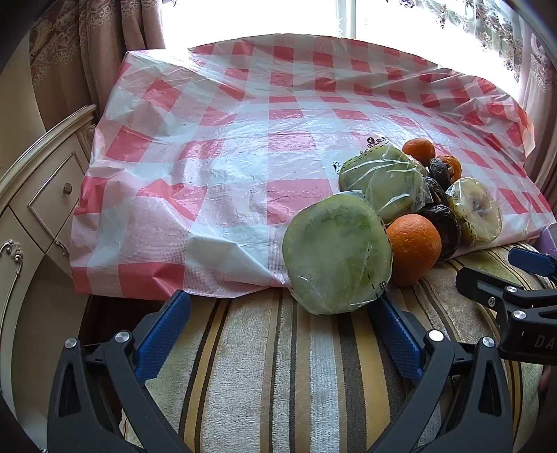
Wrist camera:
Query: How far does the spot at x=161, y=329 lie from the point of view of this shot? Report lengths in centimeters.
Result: 7.6 centimeters
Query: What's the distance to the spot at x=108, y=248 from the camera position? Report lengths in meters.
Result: 0.126 meters
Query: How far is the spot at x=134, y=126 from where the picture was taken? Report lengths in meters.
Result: 0.229 meters
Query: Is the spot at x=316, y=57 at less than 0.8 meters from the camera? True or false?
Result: True
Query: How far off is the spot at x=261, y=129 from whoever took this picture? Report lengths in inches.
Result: 11.0 inches
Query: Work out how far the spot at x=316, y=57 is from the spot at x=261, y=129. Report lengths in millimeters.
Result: 409 millimeters
